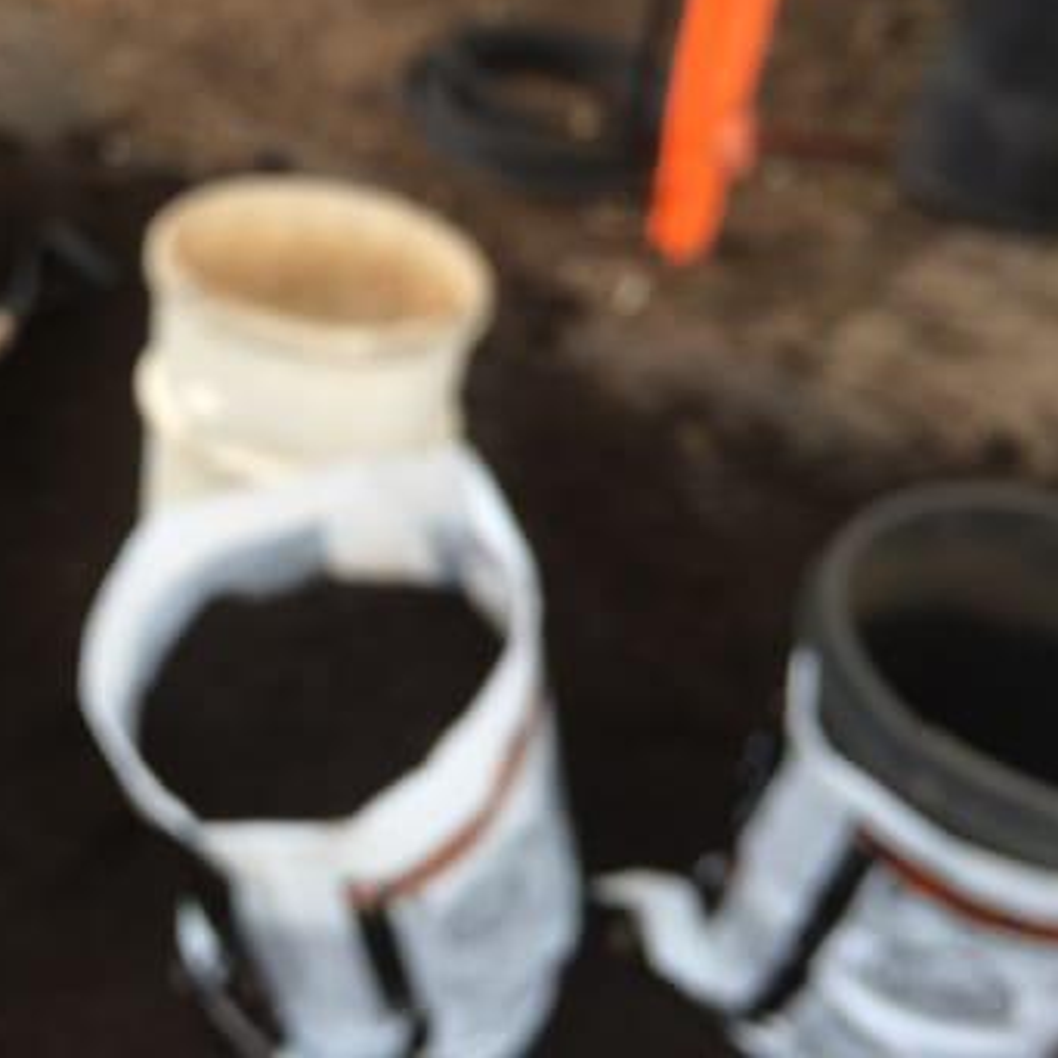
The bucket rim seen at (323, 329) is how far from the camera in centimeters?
185 centimeters

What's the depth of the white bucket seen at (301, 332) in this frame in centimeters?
183 centimeters

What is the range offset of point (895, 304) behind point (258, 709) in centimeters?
81 centimeters

